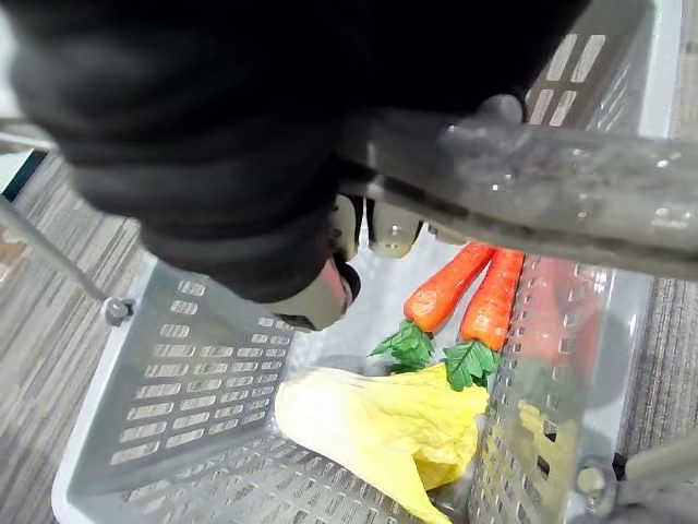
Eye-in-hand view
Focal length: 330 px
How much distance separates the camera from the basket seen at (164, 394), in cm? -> About 23.3 cm from the camera.
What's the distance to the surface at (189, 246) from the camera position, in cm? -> Looks like 6.0 cm.
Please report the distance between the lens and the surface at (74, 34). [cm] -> 3.5 cm or so.
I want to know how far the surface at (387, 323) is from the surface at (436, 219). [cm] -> About 31.7 cm apart.
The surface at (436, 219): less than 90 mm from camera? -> Yes
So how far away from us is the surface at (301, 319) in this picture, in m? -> 0.099 m, roughly.
